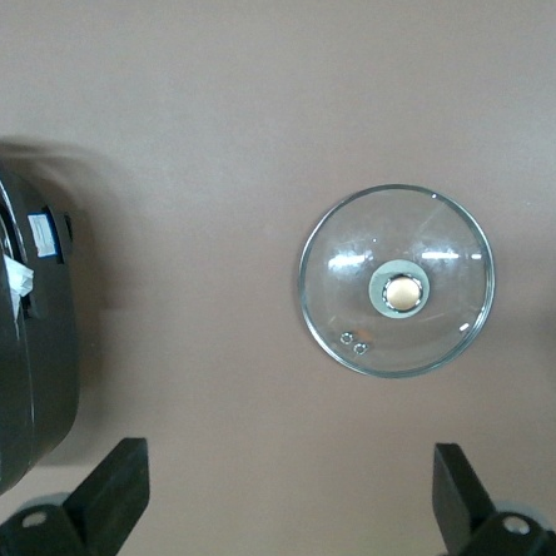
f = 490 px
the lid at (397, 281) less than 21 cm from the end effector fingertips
Nope

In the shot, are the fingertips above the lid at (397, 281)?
Nope

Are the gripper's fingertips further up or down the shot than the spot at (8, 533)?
Up

